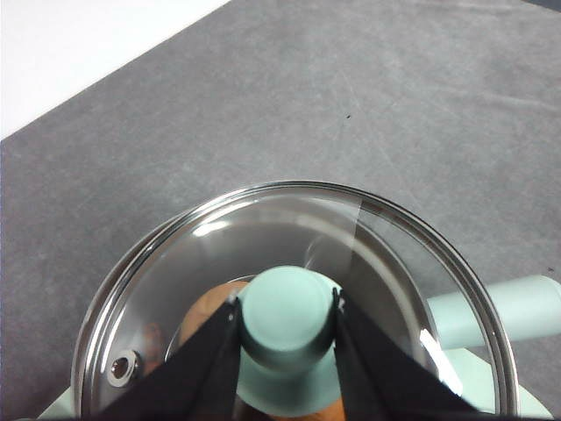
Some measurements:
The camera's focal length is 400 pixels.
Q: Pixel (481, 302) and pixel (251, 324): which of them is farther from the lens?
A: pixel (481, 302)
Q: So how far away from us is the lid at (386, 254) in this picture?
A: 180 millimetres
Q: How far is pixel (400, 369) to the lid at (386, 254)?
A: 104 millimetres
